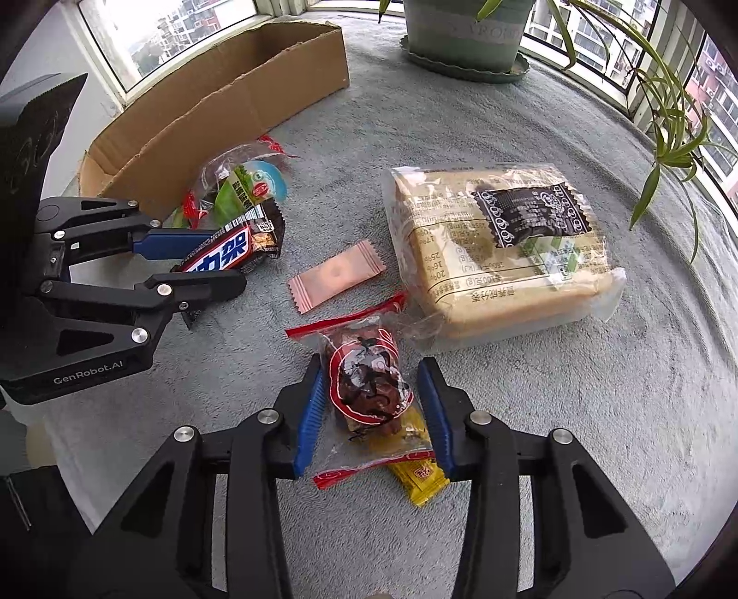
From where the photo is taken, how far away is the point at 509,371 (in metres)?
0.121

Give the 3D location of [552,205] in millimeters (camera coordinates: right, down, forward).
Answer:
(77, -36, 99)

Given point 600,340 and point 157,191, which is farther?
point 157,191

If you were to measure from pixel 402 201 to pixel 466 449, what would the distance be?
10.1 centimetres

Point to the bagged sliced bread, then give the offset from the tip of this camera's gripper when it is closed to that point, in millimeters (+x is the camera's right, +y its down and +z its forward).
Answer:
(498, 249), offset (48, -52, -29)

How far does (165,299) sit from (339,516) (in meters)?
0.126

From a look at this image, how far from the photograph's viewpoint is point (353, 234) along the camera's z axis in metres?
0.155

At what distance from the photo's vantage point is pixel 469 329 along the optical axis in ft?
0.357

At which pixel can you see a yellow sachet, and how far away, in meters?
(420, 475), 0.100 meters

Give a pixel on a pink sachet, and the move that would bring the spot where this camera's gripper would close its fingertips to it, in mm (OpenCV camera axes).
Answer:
(337,277), offset (-18, -44, 14)

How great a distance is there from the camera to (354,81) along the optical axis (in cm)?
21.9

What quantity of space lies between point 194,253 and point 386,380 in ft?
0.403

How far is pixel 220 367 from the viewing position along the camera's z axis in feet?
0.437

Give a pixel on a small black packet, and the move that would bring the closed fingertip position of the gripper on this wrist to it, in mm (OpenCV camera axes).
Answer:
(531,212), offset (63, -68, -32)

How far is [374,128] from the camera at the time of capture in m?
0.187

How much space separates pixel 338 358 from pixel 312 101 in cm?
21.7

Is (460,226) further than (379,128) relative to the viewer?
No

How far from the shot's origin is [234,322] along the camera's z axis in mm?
141

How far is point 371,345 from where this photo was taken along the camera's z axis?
0.361 feet

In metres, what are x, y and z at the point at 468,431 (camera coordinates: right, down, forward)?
(0.028, 0.040, 0.071)
